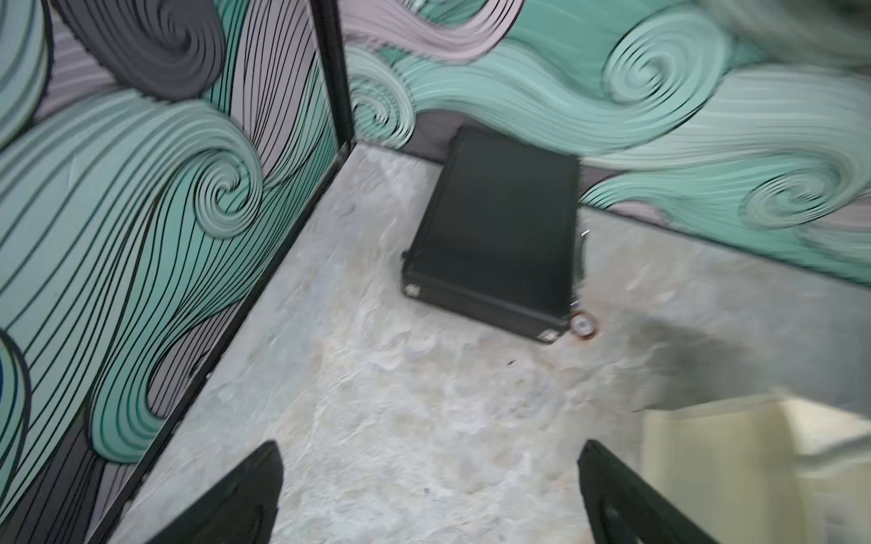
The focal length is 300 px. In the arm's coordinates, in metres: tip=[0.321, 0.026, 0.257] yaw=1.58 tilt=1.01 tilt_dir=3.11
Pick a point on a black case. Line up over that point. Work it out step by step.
Black case: pixel (488, 257)
Going straight down, the gripper lands at: (416, 465)
Gap right in the image: about 0.083 m
Gap up in the image: about 0.205 m
Image right, in the arm's axes = (cos(yaw), sin(yaw)) = (cos(1.58), sin(1.58)) = (-0.009, 1.000)
Image up, in the arm's axes = (-sin(yaw), cos(yaw)) = (-1.000, -0.009)
Move = gap right * image right + gap up * image up = 0.083 * (-0.009, 1.000) + 0.205 * (-1.000, -0.009) = (-0.206, 0.081) m
New position = tip + move = (0.321, 0.026) + (-0.206, 0.081) = (0.115, 0.107) m
Distance to move = sqrt((-0.206)^2 + 0.081^2) = 0.221 m
Lined up already (within 0.02 m)? 0.221 >= 0.02, so no
